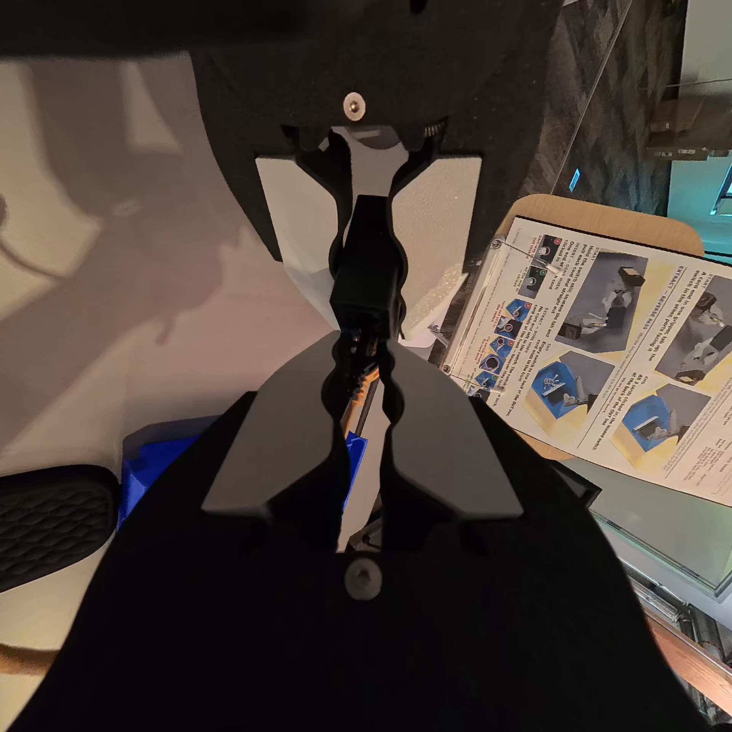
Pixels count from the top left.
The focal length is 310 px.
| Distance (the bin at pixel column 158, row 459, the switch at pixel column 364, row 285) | 33.5 centimetres |
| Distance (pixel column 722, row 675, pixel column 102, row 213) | 355.5 centimetres |
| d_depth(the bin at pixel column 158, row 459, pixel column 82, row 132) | 10.6 centimetres |
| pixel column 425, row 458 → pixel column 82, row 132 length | 33.0 centimetres |
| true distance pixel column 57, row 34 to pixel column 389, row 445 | 8.0 centimetres |
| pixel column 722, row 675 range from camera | 189.3 centimetres |
